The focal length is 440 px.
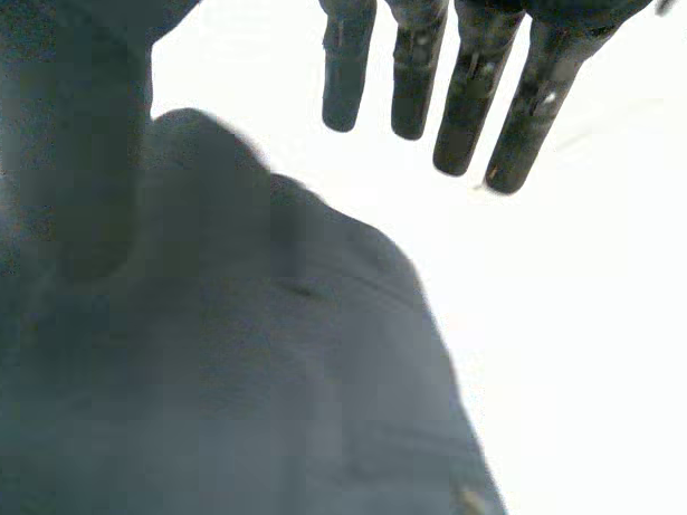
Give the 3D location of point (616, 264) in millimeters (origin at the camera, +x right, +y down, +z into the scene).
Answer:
(408, 10, 660)

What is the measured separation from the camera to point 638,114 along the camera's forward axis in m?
0.76

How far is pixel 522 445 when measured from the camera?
0.54 meters

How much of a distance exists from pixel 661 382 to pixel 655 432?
63mm

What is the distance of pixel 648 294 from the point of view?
2.011ft

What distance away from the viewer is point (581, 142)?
799 mm

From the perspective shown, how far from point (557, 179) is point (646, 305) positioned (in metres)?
0.28

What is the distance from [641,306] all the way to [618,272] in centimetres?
6.3

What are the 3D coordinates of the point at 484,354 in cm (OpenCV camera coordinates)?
(17.9, 12.3, 56.1)

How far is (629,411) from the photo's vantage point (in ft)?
1.84

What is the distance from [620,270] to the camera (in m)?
0.65

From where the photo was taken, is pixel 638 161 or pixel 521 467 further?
pixel 638 161

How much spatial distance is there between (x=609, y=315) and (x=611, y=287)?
4.5cm

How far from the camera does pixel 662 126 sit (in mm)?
716

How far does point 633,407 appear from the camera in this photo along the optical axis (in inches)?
22.11

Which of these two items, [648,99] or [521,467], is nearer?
[521,467]

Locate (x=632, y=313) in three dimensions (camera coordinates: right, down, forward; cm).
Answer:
(40.4, 7.8, 61.4)

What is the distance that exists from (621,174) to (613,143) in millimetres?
71

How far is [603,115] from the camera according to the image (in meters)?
0.79

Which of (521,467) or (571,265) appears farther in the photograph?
(571,265)

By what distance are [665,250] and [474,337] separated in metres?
0.32
